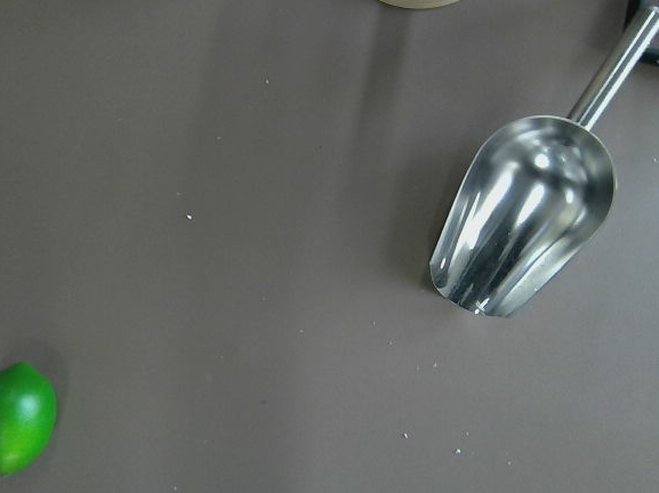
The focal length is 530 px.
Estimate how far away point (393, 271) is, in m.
0.396
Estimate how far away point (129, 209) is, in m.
0.400
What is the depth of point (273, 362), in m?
0.391
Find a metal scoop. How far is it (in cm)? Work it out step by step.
Location: (535, 195)
Edge pixels: (517, 121), (610, 205)
Span in pixels = sqrt((610 - 517)^2 + (205 - 121)^2) = 125 px
True span ≈ 8.5 cm
Distance = focal length * true span / span in pixels = 530 * 8.5 / 125 = 36.0 cm
